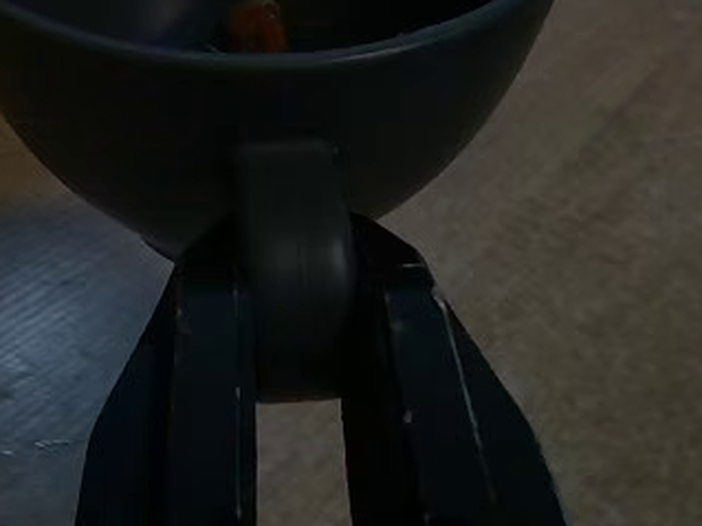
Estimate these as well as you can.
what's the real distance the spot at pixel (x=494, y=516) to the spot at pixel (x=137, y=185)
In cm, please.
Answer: 6.6 cm.
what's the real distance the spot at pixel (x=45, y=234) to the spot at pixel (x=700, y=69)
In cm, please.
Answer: 36.6 cm.
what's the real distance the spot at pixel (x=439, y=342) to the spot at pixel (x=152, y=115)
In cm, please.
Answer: 4.3 cm.
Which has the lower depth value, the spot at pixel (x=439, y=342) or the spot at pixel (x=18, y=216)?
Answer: The spot at pixel (x=439, y=342).
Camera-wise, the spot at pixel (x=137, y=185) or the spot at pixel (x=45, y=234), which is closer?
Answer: The spot at pixel (x=137, y=185).
